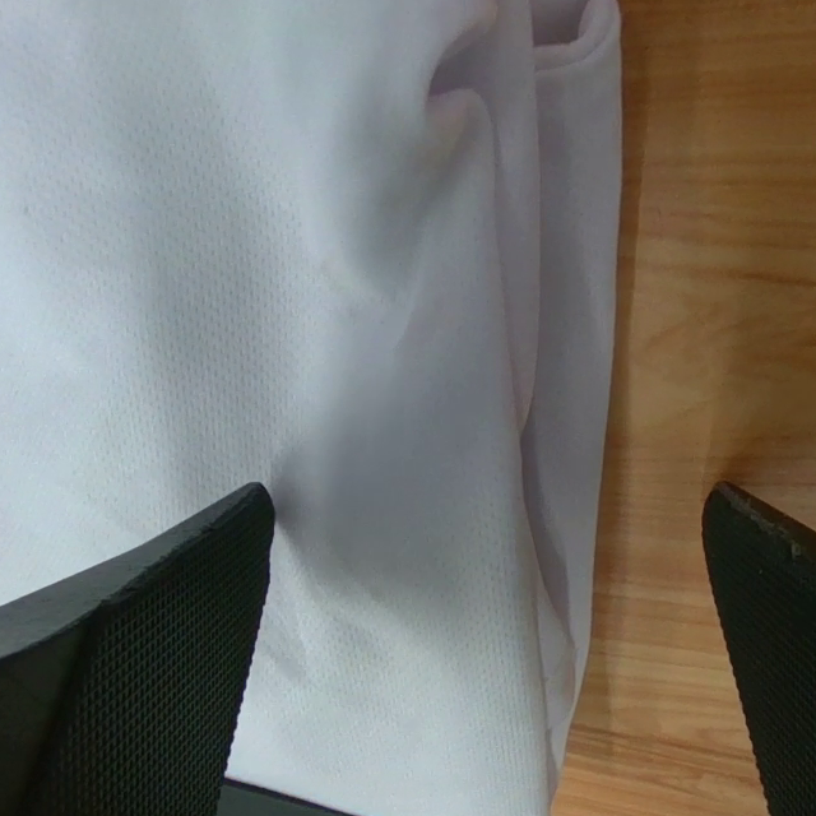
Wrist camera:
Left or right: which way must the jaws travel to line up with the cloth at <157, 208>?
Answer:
Looks like left.
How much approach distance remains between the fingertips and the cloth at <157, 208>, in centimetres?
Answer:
1.9cm more.
